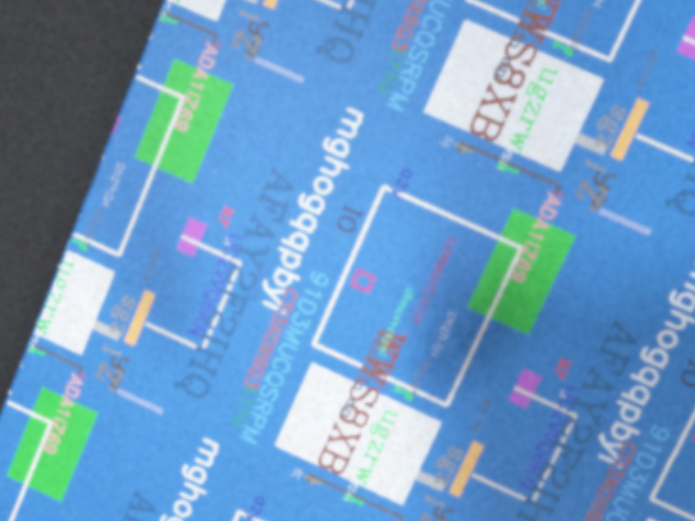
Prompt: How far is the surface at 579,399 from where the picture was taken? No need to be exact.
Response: Maybe 5 inches.

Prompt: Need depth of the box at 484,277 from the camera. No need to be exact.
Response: That's 5 inches.

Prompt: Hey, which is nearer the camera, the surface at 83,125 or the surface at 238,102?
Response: The surface at 238,102 is the nearer one.

